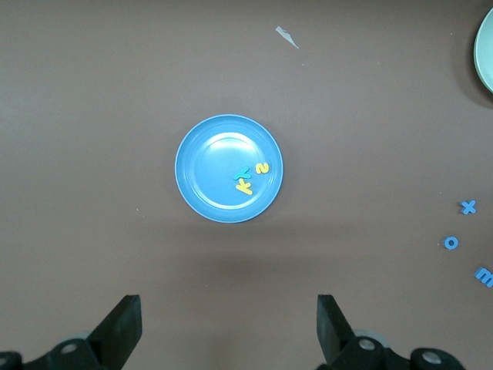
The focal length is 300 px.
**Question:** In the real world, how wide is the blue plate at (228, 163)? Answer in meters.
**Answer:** ~0.196 m

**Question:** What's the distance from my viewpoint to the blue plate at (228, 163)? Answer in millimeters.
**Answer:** ~560 mm

